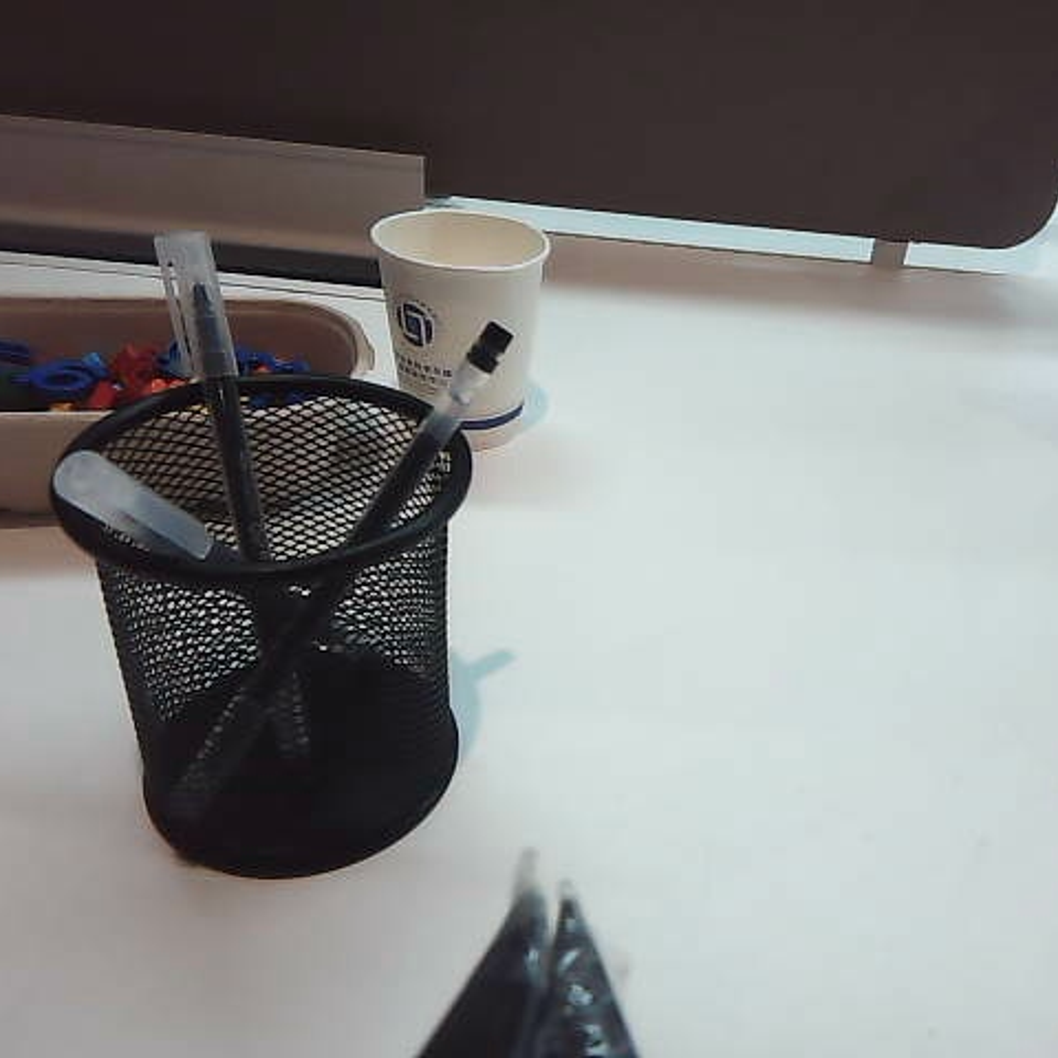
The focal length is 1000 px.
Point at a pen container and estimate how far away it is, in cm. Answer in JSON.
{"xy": [195, 622], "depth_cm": 21.0}
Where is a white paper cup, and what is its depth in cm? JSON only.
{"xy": [459, 270], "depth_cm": 38.5}
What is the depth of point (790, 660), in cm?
34.1
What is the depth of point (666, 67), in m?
0.633
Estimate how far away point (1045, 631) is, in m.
0.367
